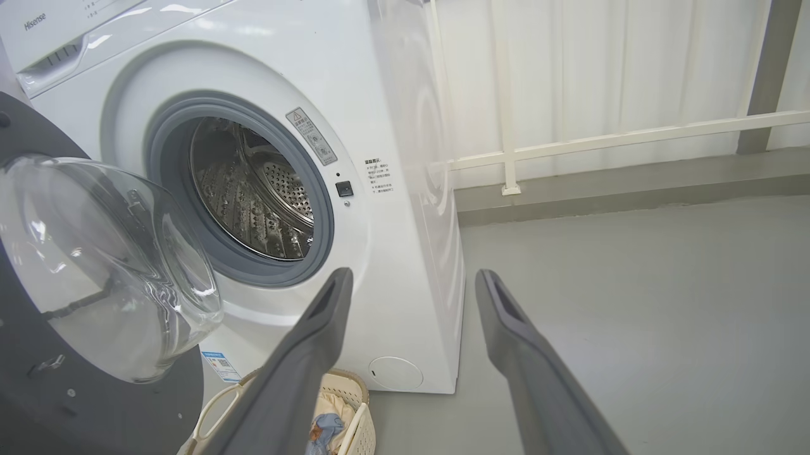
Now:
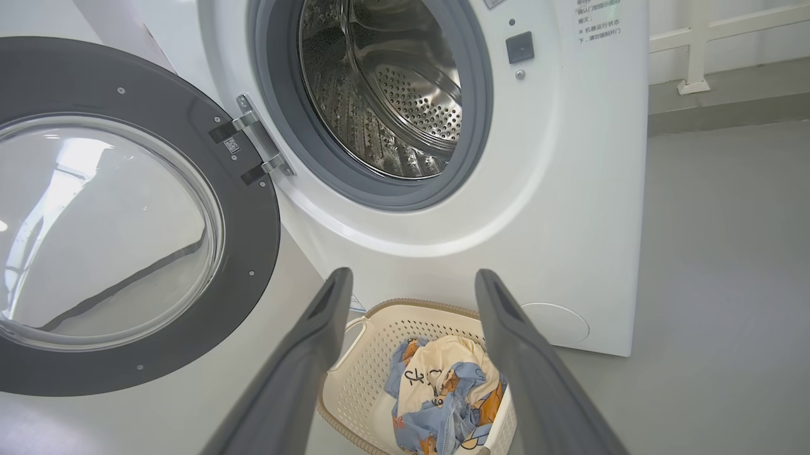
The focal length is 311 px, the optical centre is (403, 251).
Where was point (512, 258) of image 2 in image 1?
[360, 323]
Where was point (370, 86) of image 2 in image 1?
[258, 177]
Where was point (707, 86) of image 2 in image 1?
[519, 190]
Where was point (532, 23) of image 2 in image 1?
[349, 176]
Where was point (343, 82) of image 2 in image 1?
[232, 173]
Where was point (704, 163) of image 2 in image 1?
[516, 245]
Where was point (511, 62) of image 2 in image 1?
[340, 196]
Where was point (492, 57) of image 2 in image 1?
[329, 192]
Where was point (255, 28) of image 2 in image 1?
[151, 145]
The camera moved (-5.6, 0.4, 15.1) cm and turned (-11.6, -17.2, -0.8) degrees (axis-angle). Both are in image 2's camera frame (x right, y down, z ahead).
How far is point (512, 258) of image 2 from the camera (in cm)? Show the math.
Same point in image 1: (360, 323)
Lens distortion: small
With the camera's turn undone = (360, 323) rotated by (11.6, 17.2, 0.8) degrees = (454, 259)
Disparity in x = 454 − 512 = -58 px
Pixels from centre = 454 − 403 = 51 px
Depth = (focal length × move right − pixels from centre × move ahead) / disparity = (311 × (-5.6) − 51 × 15.1) / (-58) = (-1741.6 − 770.1) / (-58) = -2511.7 / (-58) = 43.3 cm
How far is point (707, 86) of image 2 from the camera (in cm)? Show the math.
Same point in image 1: (519, 190)
Lens distortion: too large to triangulate
Estimated depth ≈ 87.1 cm
